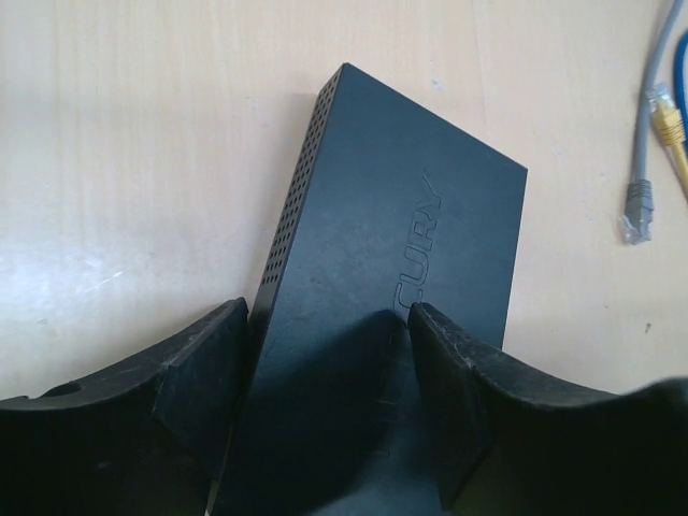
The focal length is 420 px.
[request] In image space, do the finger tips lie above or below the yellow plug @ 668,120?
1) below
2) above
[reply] 1
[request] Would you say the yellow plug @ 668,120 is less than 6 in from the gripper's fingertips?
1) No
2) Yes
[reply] 1
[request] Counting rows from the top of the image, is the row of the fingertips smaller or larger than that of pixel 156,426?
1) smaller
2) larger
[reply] 1
